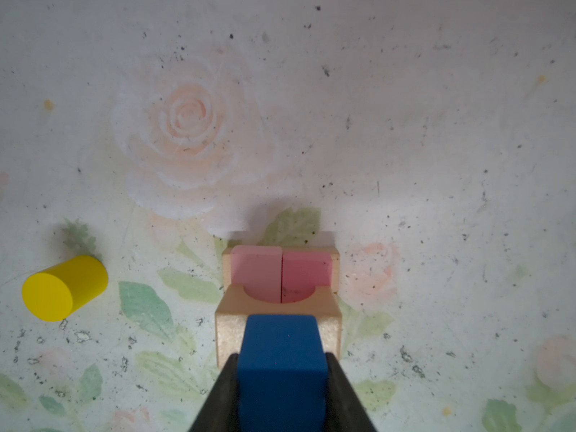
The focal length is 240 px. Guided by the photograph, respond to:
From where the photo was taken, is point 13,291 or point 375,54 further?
point 13,291

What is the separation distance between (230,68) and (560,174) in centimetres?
21.5

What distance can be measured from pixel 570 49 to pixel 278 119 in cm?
17.1

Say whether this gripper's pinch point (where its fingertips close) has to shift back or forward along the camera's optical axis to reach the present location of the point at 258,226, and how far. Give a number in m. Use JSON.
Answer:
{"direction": "forward", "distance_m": 0.071}

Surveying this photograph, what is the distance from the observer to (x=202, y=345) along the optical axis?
0.176 m

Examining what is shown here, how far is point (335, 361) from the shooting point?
8.5 centimetres

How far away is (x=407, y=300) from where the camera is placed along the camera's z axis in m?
0.172

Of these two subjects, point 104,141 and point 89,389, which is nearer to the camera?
point 104,141

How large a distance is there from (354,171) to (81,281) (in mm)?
184

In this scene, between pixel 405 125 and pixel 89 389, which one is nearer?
pixel 405 125

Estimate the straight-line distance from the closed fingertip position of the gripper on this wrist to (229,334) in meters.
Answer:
0.030

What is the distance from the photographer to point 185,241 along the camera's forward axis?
16.4cm

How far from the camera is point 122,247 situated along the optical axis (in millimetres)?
164

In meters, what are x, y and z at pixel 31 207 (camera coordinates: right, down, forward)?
(-0.173, -0.006, 0.159)

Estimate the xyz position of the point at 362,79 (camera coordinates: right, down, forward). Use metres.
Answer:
(0.044, -0.076, 0.149)

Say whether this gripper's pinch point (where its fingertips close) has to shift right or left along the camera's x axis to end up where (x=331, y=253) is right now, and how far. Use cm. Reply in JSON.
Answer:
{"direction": "right", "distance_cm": 3.0}

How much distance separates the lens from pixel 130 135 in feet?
0.501

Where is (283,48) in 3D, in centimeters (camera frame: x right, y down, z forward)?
(-0.3, -9.1, 14.6)

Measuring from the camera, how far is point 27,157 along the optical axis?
15.4 cm

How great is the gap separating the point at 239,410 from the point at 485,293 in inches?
7.17

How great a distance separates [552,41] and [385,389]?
0.770 feet

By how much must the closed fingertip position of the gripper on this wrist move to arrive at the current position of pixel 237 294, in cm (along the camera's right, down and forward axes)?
(-2.3, -1.7, 3.3)

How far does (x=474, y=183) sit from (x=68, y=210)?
0.878ft

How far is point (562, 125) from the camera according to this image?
155 millimetres

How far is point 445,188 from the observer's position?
0.160 metres
